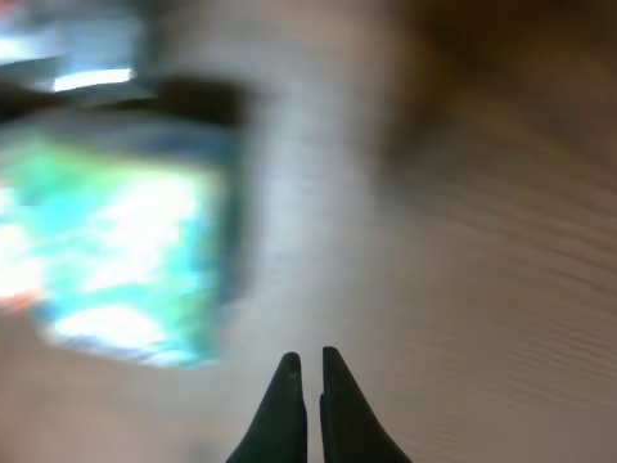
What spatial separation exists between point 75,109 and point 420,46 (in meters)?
0.083

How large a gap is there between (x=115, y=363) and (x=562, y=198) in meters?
0.186

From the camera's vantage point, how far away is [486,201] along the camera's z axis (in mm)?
115

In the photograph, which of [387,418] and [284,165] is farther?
[387,418]

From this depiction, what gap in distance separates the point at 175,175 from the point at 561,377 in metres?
0.154

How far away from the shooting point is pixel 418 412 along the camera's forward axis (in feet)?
0.595

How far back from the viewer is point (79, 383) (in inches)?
7.97

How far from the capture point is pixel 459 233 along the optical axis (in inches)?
4.84

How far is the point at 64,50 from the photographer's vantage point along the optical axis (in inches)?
3.47

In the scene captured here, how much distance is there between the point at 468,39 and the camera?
0.092 metres

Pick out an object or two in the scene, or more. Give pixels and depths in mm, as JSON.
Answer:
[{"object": "teal box", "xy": [136, 259], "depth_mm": 110}]

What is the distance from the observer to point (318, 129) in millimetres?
108

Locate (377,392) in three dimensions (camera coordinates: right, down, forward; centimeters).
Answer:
(2.9, 6.8, 17.6)

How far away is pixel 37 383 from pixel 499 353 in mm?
217

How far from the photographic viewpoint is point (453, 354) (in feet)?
0.510

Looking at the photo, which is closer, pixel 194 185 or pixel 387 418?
pixel 194 185

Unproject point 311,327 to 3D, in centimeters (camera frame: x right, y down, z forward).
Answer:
(0.1, 3.6, 15.6)

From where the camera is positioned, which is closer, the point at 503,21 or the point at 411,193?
the point at 503,21
